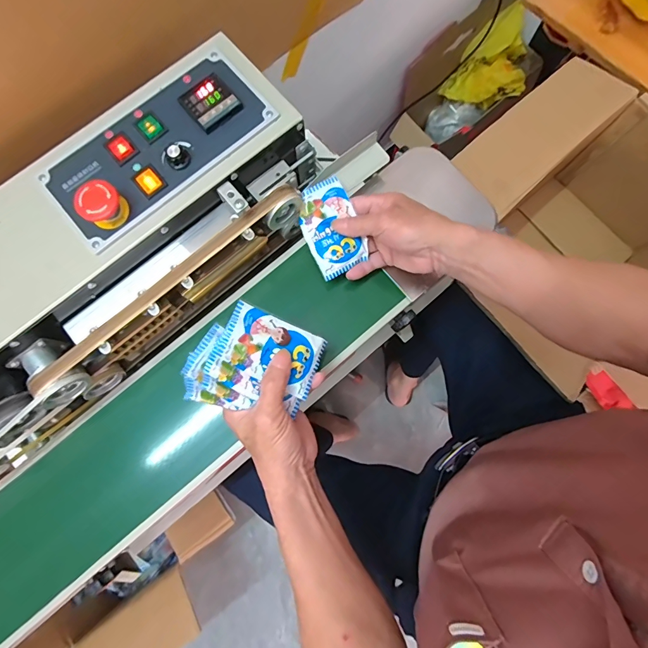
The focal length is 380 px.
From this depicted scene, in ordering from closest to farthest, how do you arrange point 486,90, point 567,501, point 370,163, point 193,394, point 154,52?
point 567,501
point 193,394
point 370,163
point 154,52
point 486,90

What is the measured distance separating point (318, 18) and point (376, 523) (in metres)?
0.767

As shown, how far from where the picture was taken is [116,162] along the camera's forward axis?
14.97 inches

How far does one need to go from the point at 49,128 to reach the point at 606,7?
99.9cm

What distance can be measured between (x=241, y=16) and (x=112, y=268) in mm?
493

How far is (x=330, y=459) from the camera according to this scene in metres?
0.600

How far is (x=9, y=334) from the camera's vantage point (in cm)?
35.9

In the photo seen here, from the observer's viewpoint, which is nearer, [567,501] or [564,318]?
[567,501]

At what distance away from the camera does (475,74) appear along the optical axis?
0.971 m

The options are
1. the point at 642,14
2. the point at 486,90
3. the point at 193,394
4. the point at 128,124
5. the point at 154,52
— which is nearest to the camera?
the point at 193,394

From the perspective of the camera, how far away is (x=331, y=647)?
0.326 meters

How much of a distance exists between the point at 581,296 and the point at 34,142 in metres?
0.777

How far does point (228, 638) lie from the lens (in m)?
0.996

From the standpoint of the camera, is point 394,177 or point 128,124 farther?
point 394,177

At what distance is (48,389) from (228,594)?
90.2 cm

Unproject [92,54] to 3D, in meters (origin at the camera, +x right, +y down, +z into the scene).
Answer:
(-0.360, -0.420, 0.595)

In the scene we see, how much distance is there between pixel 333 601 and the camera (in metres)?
0.337

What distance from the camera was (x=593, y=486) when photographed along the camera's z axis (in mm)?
277

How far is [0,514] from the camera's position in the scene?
1.775 feet

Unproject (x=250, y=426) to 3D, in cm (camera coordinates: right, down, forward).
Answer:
(-6.8, 9.5, 35.4)

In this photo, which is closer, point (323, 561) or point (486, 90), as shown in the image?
point (323, 561)

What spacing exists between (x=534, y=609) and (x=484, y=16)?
1.123 m

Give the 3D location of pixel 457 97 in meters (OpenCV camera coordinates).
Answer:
(0.350, -0.595, 1.005)
